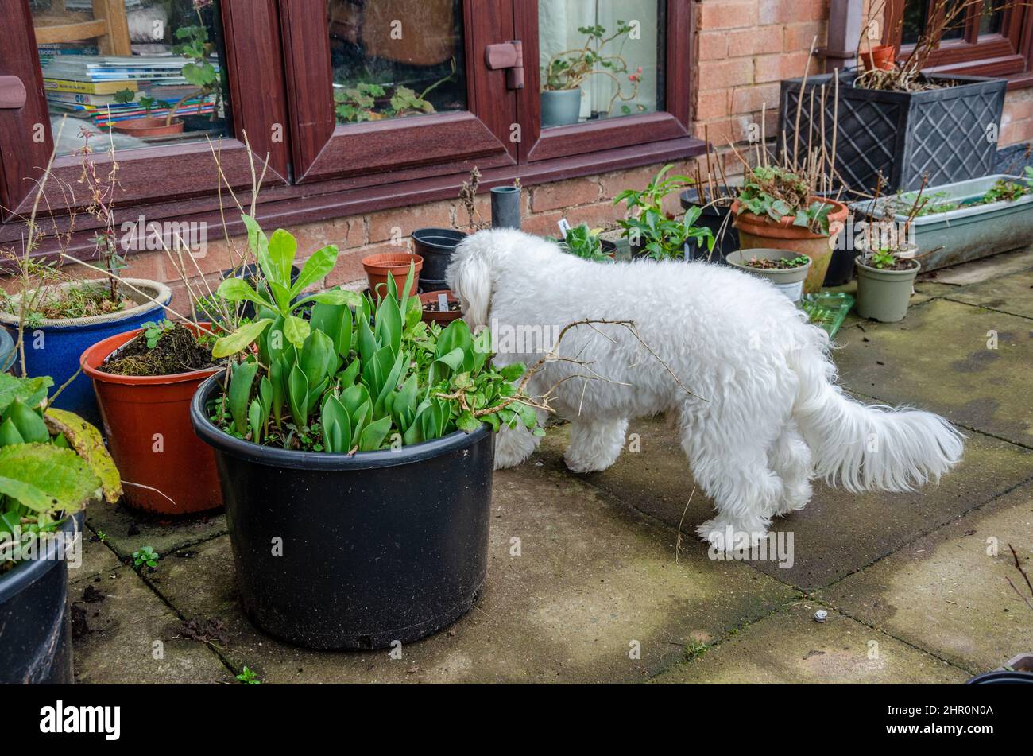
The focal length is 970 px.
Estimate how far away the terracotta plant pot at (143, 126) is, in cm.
432.0
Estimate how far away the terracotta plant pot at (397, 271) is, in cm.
440.6
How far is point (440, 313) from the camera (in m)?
4.281
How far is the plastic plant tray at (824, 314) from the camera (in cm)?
496.1
